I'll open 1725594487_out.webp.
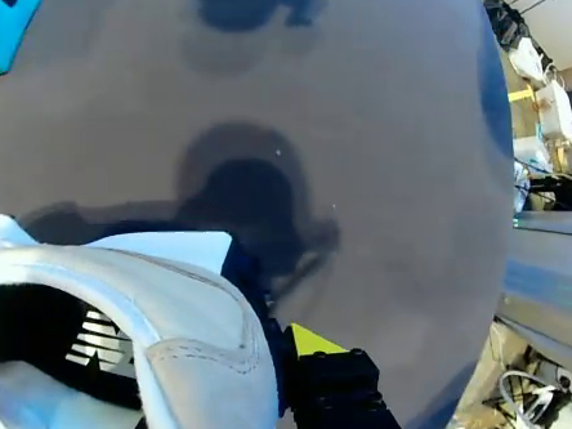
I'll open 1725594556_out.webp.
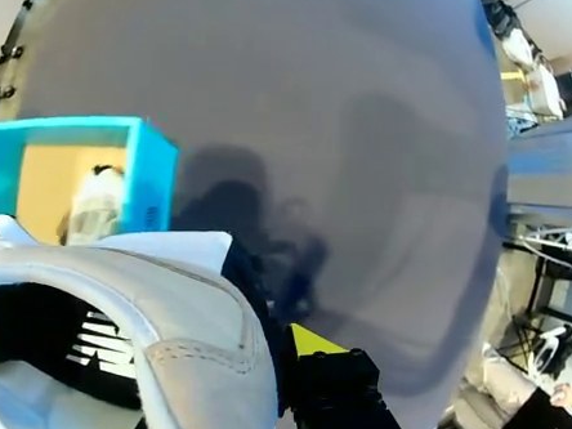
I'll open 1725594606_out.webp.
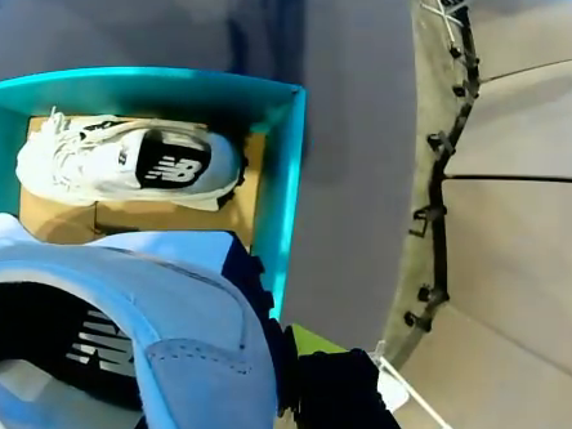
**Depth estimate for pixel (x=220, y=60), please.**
315mm.

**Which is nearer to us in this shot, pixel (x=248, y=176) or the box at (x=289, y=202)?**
The box at (x=289, y=202).

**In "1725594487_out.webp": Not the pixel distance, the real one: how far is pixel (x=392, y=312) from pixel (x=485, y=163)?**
197mm.

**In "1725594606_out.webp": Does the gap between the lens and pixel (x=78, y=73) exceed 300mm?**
No.

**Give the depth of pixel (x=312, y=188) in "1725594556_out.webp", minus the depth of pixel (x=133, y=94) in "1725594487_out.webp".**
182mm.

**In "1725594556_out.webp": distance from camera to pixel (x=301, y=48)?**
359mm.

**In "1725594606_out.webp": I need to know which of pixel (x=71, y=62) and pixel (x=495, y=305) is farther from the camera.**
Pixel (x=495, y=305).

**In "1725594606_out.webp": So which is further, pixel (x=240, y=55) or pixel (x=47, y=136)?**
Pixel (x=240, y=55).

